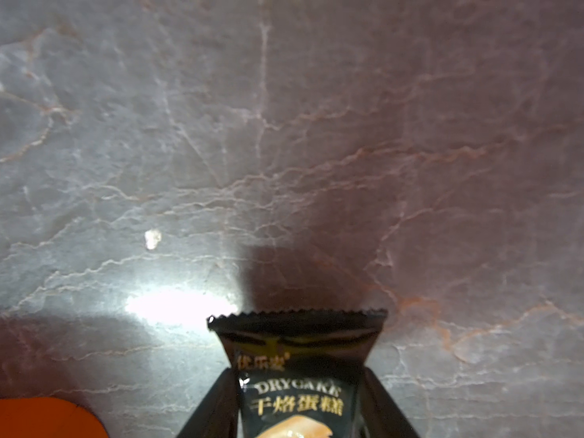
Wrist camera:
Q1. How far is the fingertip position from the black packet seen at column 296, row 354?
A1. 1.5 centimetres

